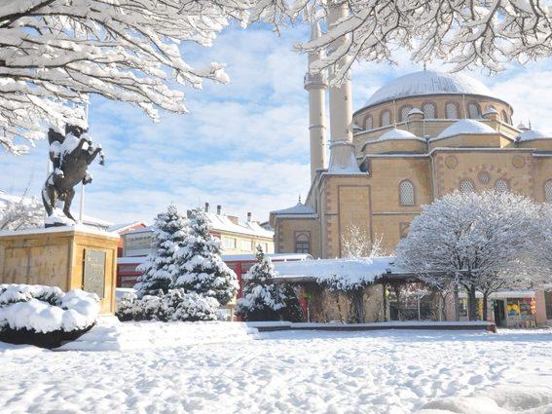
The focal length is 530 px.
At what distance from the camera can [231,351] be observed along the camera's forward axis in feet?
33.9

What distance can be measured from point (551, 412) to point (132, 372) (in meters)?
5.30

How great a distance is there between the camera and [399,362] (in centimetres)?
836

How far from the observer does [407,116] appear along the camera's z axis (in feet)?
160

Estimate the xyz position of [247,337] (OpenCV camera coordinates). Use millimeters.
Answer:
(-798, 3701, 15116)

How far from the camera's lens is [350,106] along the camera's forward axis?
43900 millimetres

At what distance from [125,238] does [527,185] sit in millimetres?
40604

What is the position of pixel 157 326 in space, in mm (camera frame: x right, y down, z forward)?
(-2742, 2767, 12363)

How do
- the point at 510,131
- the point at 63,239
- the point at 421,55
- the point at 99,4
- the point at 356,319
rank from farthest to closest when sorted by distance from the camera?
the point at 510,131 → the point at 356,319 → the point at 63,239 → the point at 421,55 → the point at 99,4

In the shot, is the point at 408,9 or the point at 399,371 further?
the point at 399,371

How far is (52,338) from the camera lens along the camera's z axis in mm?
10107

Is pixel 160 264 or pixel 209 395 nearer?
pixel 209 395

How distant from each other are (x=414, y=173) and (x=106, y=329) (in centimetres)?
3441

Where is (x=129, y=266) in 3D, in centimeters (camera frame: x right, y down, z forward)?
(-1049, 427, 3850)

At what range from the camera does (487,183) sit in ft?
131

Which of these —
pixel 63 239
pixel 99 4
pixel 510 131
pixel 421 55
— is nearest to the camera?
pixel 99 4

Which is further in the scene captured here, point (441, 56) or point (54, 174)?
point (54, 174)

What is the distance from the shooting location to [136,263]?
38.0 metres

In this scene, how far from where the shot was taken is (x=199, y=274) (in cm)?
2468

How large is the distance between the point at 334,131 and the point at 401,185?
23.3 ft

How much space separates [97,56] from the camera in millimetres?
5497

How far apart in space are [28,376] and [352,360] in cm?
479

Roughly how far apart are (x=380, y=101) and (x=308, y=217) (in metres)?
14.5
